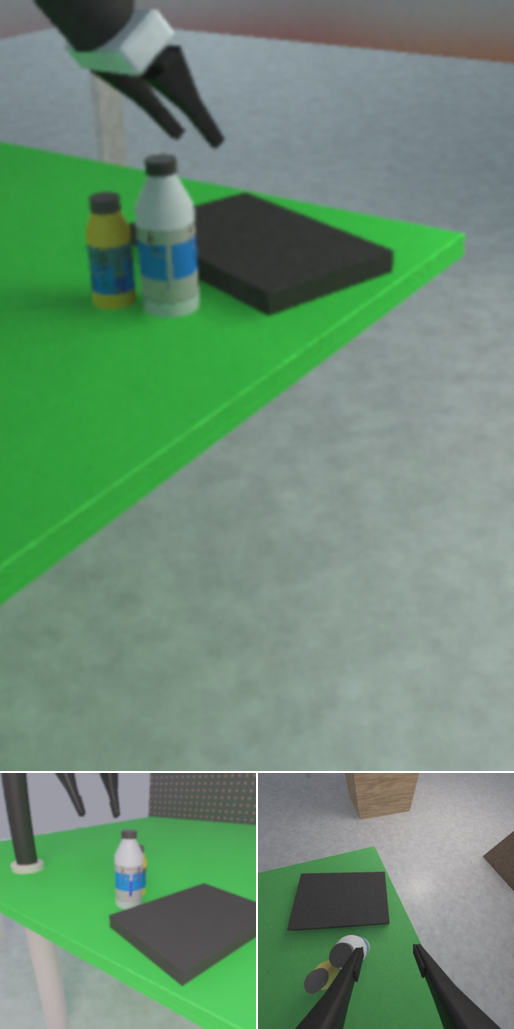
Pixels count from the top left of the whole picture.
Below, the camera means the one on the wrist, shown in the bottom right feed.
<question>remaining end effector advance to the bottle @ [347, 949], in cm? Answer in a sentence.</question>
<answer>In the pointing direction, the distance still to close between the jaws and the bottle @ [347, 949] is 2.0 centimetres.</answer>
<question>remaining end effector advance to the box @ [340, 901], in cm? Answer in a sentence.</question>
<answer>In the pointing direction, the distance still to close between the jaws and the box @ [340, 901] is 18.5 centimetres.</answer>
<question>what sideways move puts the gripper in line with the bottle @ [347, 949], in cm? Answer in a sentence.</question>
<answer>The sideways correction needed to align the end effector with the bottle @ [347, 949] is 5.5 centimetres left.</answer>
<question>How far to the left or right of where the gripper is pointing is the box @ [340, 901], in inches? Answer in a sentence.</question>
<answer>The lateral move that lines the hand up with the box @ [340, 901] is 5.0 inches left.</answer>
